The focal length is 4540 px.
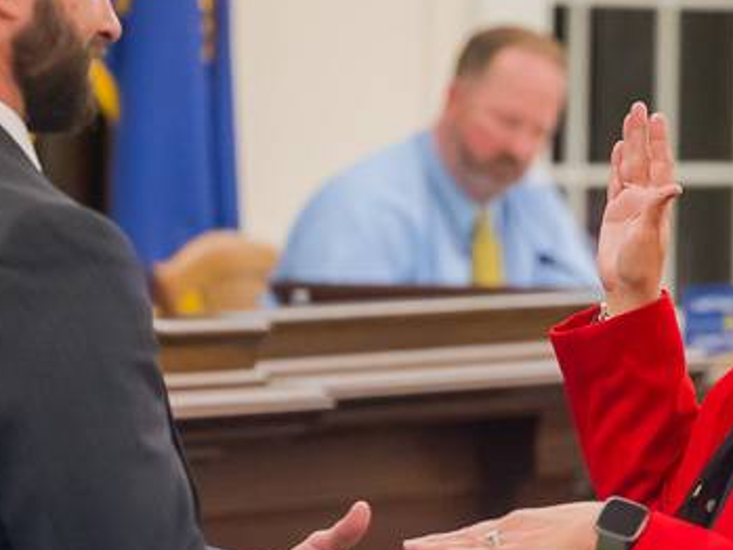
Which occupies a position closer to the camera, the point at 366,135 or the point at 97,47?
the point at 97,47

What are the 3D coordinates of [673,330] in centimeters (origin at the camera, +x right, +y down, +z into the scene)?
(26, 5, 390)

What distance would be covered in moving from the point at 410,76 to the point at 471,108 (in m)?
1.89

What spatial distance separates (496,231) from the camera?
8.33 m

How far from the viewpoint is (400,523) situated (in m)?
5.54

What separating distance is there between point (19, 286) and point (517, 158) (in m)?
5.31

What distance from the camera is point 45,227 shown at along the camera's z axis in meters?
2.94

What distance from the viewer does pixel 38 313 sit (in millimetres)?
2907

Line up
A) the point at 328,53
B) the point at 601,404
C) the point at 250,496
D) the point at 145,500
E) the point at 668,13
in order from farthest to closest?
the point at 668,13
the point at 328,53
the point at 250,496
the point at 601,404
the point at 145,500

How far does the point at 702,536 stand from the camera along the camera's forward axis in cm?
337

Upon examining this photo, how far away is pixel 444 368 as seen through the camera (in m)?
5.64

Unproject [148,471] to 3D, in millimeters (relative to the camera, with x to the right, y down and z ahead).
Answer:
(-142, 127, 2949)

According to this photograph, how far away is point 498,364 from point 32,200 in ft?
9.23

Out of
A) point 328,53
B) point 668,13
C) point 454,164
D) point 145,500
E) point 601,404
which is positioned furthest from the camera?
point 668,13

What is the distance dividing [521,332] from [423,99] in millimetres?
4196

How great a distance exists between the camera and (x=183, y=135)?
27.4 feet

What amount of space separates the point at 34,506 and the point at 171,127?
17.8ft

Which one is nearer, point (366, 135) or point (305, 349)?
point (305, 349)

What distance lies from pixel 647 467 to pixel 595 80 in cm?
778

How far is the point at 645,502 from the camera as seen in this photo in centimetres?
392

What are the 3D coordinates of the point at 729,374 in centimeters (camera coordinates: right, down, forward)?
(31, 8, 386)

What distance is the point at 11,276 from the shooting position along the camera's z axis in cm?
291

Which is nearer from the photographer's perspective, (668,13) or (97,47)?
(97,47)
